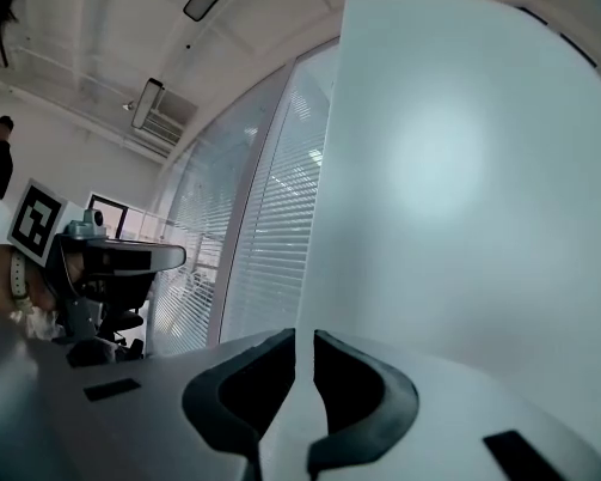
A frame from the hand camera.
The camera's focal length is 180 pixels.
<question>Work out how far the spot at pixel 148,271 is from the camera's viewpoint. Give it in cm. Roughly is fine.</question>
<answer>16</answer>
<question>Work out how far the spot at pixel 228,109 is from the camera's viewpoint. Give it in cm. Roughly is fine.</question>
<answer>125</answer>
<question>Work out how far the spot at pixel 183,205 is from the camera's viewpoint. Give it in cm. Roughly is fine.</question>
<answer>118</answer>
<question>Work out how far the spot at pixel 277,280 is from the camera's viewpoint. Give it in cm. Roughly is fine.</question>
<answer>48</answer>
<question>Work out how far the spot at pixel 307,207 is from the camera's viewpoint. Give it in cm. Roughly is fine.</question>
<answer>48</answer>
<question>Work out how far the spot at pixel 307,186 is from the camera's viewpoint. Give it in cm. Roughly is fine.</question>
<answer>50</answer>
